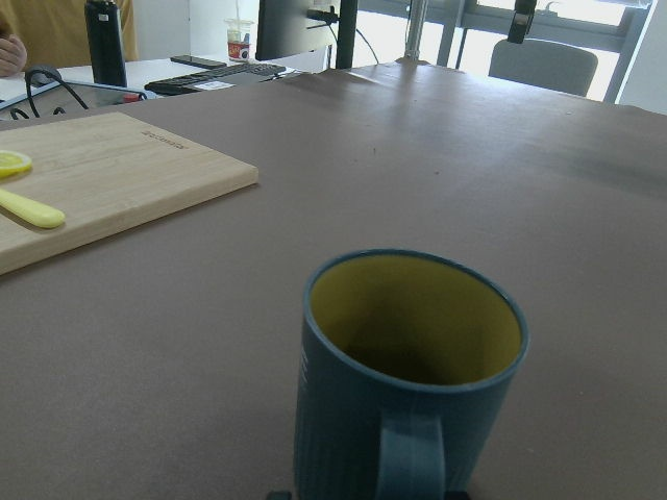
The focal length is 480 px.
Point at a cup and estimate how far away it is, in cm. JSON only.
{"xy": [415, 344], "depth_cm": 22.4}
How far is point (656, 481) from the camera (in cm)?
23.9
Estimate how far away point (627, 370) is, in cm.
31.0
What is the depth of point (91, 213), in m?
0.373
